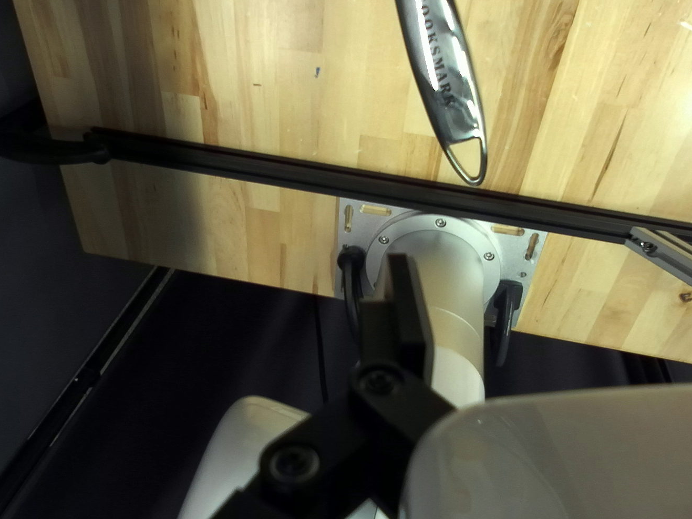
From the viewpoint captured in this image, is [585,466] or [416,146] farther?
[416,146]

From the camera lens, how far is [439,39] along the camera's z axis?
0.244m

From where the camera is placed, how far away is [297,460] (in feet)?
0.302

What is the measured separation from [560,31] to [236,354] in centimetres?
65.7

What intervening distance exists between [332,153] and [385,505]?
0.409 meters

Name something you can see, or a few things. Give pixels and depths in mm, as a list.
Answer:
- dark frame bar (281, 171): 493 mm

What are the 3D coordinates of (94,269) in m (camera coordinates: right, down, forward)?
(-0.355, 0.014, 0.788)

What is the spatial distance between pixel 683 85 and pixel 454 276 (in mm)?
210

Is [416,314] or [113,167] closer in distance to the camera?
[416,314]

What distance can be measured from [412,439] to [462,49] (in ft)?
0.665

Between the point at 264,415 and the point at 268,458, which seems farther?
the point at 264,415

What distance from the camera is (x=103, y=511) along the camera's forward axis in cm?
69.4

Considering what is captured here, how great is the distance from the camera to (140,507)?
2.299 feet

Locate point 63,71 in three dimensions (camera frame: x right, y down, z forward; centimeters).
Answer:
(-24.7, -16.4, 49.2)

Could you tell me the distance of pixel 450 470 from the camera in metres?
0.069

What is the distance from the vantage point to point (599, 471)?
6.7 centimetres

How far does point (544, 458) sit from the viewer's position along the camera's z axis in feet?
0.227

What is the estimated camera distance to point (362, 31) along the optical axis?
1.394 ft
